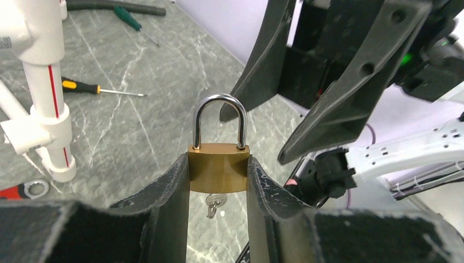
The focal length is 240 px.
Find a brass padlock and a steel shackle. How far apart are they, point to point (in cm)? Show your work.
Brass padlock: at (218, 160), depth ~ 13.5 cm
Steel shackle: at (224, 98), depth ~ 12.5 cm
Difference in the image plane ~ 3.4 cm
Depth difference = 13.5 - 12.5 = 1.0 cm
Total distance = sqrt(difference in the image plane**2 + depth difference**2) = sqrt(3.4**2 + 1.0**2) = 3.5 cm
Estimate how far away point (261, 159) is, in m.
0.585
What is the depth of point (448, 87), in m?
0.241
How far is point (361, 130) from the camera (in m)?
0.187
